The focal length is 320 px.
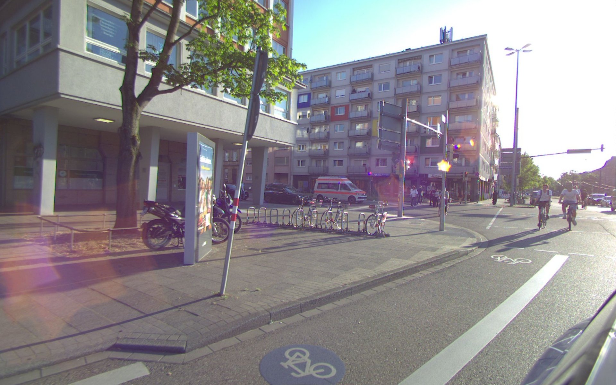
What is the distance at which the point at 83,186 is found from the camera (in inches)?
676

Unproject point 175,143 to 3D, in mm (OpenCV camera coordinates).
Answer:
(-8605, -2905, 21373)

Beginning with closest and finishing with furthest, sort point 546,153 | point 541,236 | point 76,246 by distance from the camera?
point 76,246, point 541,236, point 546,153

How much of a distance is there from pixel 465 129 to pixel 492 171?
25.5 meters

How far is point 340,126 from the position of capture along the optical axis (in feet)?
186

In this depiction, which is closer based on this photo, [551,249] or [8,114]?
[551,249]

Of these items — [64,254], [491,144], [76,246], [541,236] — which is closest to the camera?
[64,254]

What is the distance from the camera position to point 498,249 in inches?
319

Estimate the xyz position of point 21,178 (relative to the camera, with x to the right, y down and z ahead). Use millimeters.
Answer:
(-13312, -452, 14988)

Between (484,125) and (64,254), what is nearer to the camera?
(64,254)

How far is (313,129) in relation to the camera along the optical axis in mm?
55327

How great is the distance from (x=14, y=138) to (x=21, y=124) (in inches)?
28.3

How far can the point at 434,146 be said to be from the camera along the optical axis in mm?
44332

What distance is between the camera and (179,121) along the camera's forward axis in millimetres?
14402

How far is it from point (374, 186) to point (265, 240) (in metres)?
44.1

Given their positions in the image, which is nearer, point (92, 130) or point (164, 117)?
point (164, 117)

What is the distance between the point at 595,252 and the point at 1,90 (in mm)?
22040

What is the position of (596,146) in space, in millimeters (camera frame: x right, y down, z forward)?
(31943, -4464, 34789)

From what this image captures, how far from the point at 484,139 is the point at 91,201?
45.0 m

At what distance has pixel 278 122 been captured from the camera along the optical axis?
1993 centimetres

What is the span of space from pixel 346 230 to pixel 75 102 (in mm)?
10474

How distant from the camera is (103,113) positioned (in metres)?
13.0

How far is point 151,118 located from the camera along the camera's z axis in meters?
14.0
